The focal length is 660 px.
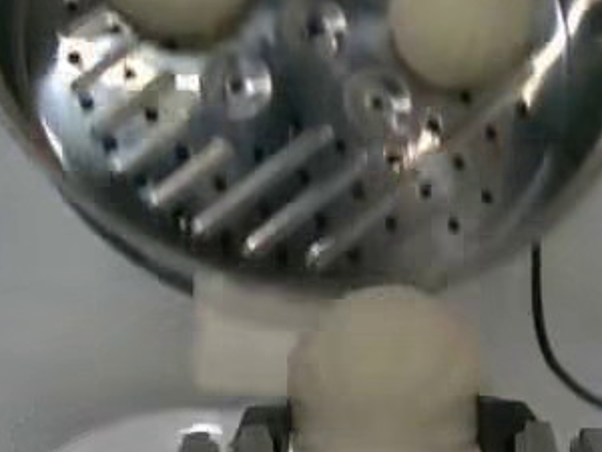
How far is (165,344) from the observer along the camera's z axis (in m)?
0.454

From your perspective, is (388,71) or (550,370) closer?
(388,71)

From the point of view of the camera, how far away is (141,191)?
0.322 m

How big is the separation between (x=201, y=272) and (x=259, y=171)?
0.086 m

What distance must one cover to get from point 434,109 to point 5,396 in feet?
1.070

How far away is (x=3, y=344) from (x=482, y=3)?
0.361m

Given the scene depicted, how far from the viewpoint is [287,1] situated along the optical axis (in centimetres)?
34.6

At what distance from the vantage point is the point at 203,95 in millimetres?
335

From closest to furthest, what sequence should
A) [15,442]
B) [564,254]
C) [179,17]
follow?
[179,17]
[15,442]
[564,254]

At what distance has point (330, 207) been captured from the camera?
0.331 meters

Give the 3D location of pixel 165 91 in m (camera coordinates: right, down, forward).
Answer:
(-0.065, -0.065, 0.334)

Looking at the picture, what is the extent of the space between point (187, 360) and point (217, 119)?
190 millimetres

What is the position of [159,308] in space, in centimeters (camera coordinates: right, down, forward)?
(-9.5, 5.7, 45.9)

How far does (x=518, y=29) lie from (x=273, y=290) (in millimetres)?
176

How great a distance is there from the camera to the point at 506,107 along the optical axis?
0.343 meters

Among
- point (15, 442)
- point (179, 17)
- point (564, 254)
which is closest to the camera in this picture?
point (179, 17)

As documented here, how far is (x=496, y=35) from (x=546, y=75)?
4.8 cm

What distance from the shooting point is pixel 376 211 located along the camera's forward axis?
0.332 meters

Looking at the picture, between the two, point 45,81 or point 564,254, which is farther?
point 564,254

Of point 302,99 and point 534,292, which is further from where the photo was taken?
point 534,292

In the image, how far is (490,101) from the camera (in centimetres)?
34.3

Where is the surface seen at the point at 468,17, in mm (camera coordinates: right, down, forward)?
(78, -97, 307)

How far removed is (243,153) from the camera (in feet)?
1.089
